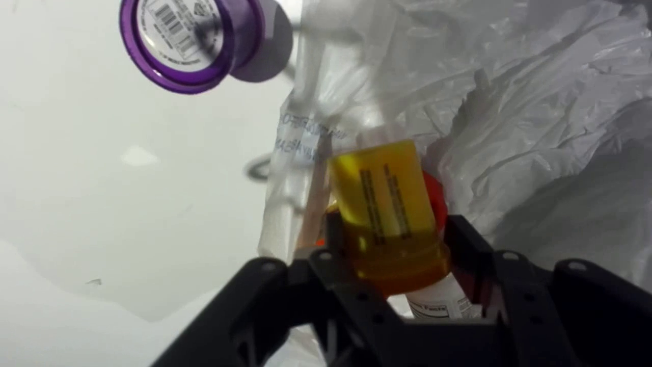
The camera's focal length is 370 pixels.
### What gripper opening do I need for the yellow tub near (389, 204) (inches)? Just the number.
1.4

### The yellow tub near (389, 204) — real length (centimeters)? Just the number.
6.0

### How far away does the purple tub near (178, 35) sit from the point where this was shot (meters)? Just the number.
0.149

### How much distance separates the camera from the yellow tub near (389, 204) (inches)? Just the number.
5.9

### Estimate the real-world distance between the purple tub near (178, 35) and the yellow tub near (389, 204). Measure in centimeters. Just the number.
10.8

